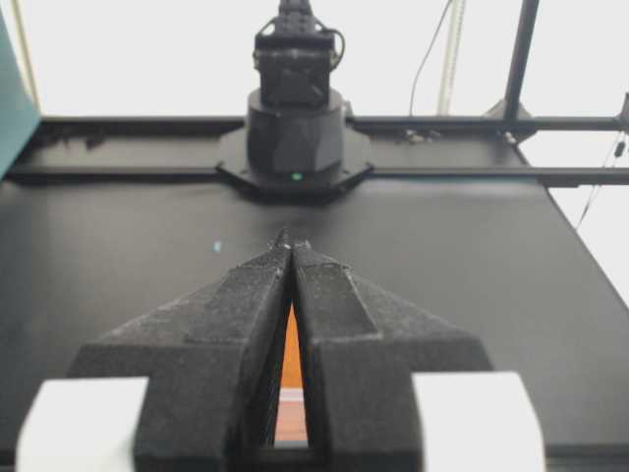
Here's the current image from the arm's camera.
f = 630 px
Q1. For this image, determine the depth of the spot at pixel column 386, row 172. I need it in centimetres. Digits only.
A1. 72.7

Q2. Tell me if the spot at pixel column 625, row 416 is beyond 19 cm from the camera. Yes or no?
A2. Yes

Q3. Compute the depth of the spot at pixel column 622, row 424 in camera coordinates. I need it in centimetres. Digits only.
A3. 41.1

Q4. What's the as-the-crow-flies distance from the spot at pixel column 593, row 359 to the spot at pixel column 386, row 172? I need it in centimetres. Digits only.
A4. 33.2

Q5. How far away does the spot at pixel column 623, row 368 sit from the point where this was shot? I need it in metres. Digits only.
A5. 0.457

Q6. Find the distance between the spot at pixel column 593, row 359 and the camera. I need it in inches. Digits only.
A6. 18.3

